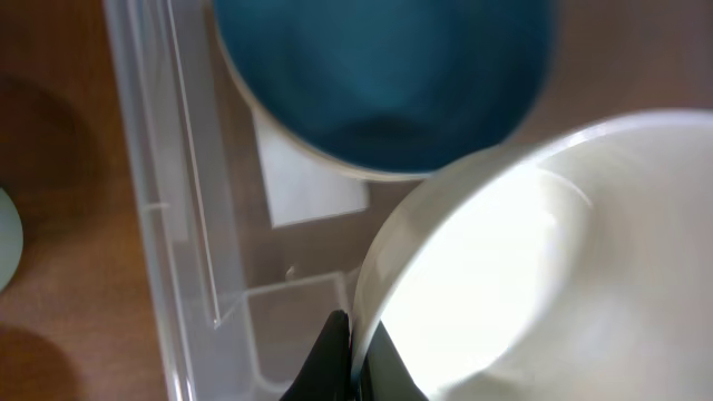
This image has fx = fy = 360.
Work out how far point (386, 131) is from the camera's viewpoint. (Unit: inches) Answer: 9.8 in
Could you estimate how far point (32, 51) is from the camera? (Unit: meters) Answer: 0.229 m
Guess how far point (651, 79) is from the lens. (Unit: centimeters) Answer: 35.0 cm
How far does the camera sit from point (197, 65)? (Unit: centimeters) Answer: 25.2 cm
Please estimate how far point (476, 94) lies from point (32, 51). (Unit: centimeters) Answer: 29.1 cm
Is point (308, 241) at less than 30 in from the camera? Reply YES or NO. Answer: YES
